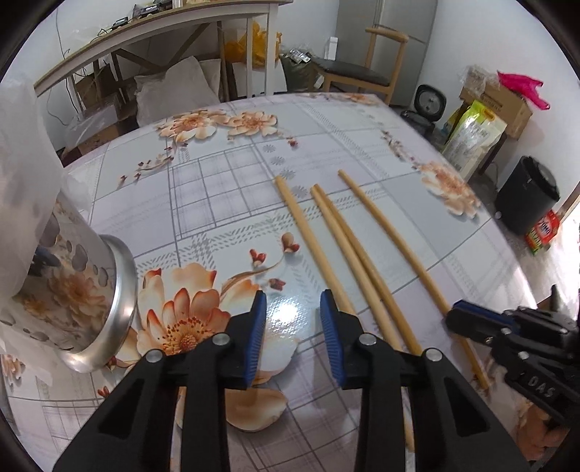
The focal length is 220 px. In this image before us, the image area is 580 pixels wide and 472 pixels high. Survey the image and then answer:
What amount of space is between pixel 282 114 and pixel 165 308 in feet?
0.912

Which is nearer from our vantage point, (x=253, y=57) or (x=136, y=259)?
(x=136, y=259)

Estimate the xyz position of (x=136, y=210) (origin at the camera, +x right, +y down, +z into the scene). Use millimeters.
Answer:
(-141, -32, 168)

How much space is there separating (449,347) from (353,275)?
0.095m

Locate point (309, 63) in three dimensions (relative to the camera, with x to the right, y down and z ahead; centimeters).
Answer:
(14.7, -140.4, 130.4)

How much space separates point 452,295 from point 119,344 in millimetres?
250

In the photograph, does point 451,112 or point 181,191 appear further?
point 451,112

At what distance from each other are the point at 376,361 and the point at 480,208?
27.4cm

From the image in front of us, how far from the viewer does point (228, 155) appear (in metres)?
0.214

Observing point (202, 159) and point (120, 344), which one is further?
point (202, 159)

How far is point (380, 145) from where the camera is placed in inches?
9.87

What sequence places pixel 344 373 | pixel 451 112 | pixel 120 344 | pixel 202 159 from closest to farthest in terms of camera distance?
pixel 344 373
pixel 120 344
pixel 202 159
pixel 451 112

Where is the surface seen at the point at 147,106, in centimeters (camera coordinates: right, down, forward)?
(-70.5, -68.1, 77.0)

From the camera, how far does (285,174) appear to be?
0.662 feet

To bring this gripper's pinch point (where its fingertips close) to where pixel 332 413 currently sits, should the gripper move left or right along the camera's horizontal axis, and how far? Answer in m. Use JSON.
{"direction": "right", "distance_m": 0.024}

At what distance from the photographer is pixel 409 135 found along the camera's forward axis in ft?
0.928

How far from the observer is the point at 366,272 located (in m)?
0.147

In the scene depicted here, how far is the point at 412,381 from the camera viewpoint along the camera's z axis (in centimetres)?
6.1

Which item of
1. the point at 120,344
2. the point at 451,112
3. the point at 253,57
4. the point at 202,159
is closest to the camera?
the point at 120,344

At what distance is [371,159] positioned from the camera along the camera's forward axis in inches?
9.04

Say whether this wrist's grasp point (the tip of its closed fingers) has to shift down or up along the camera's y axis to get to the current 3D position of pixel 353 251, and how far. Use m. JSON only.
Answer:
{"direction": "up", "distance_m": 0.030}

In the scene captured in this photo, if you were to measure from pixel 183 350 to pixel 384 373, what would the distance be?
111mm

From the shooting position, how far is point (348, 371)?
0.214 ft

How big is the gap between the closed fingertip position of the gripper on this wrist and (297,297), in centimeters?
0.9

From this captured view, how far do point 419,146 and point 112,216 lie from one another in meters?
0.396

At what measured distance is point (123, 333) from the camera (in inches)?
4.30

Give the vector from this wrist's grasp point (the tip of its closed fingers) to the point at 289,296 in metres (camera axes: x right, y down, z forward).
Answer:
(0.000, -0.002, 0.007)
